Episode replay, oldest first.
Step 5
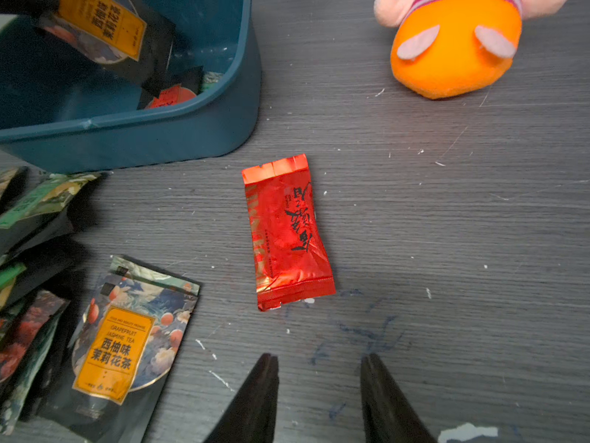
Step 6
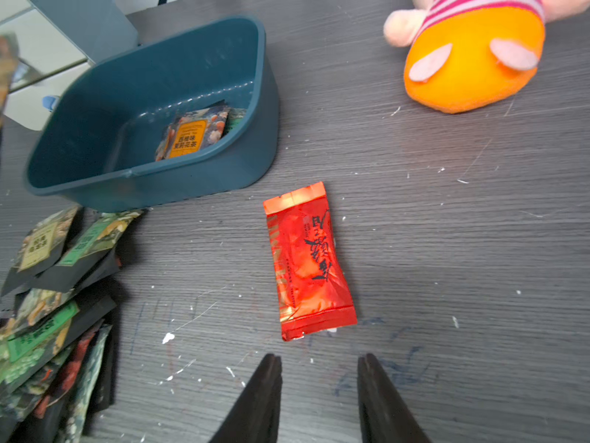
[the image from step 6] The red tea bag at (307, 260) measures two inches across.
